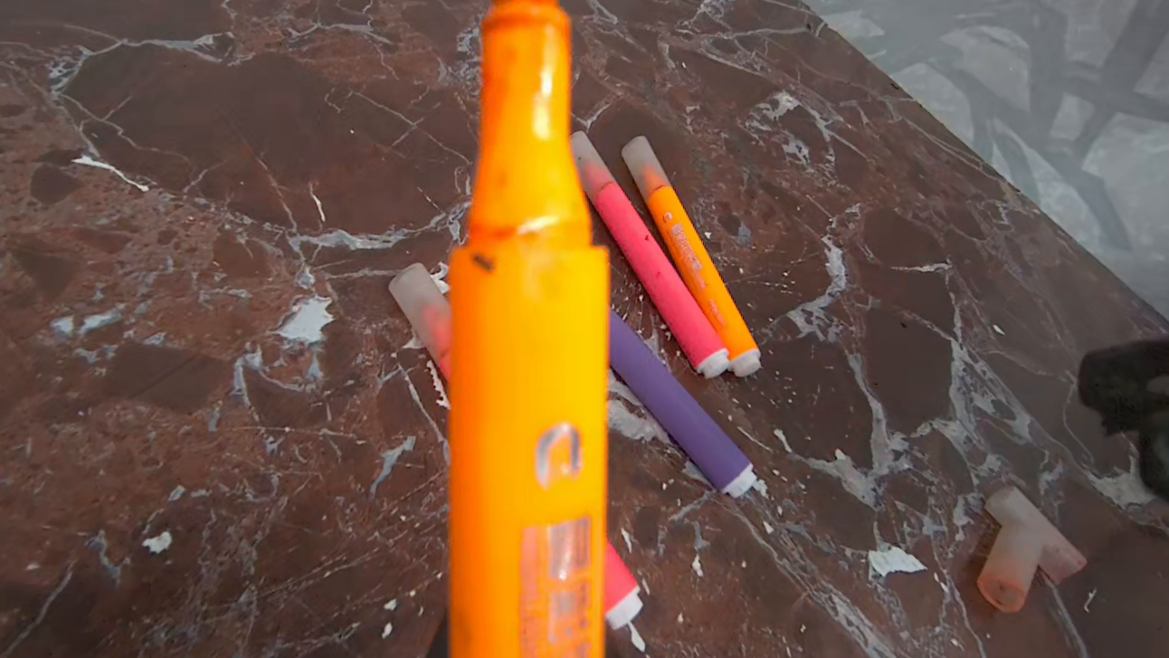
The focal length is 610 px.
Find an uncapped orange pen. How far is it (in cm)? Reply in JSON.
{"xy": [528, 411], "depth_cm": 5.3}
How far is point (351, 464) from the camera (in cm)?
19.3
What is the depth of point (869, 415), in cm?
28.5
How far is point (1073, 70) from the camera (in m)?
0.514
